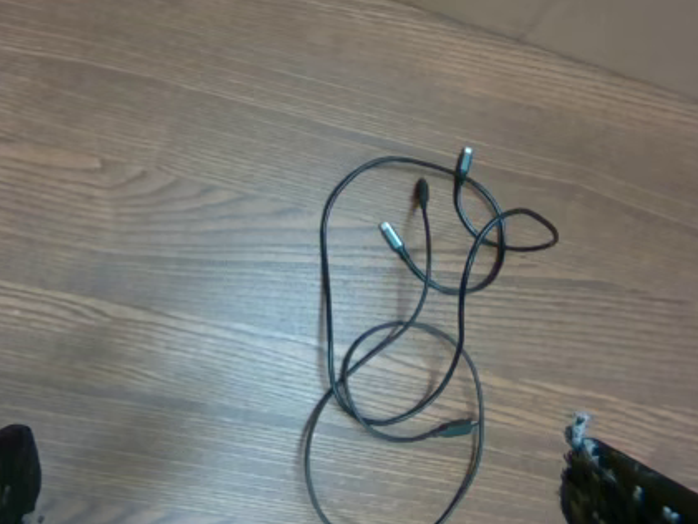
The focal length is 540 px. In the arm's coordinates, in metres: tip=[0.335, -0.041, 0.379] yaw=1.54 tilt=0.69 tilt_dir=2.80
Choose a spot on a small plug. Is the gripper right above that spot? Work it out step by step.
Small plug: at (393, 237)
Spot straight below the gripper: (193, 392)
Error right in the picture ~ 0.184 m
Error up in the picture ~ 0.150 m
Picture right, in the arm's axes = (cos(yaw), sin(yaw)) = (cos(1.54), sin(1.54)) = (0.031, 1.000)
Picture up, in the arm's axes = (-sin(yaw), cos(yaw)) = (-1.000, 0.031)
Move = error right * picture right + error up * picture up = 0.184 * (0.031, 1.000) + 0.150 * (-1.000, 0.031) = (-0.144, 0.189) m
Target = tip + move = (0.335, -0.041) + (-0.144, 0.189) = (0.191, 0.148) m
Distance to move = sqrt((-0.144)**2 + 0.189**2) = 0.238 m
Lined up (within 0.02 m)? 0.238 >= 0.02, so no
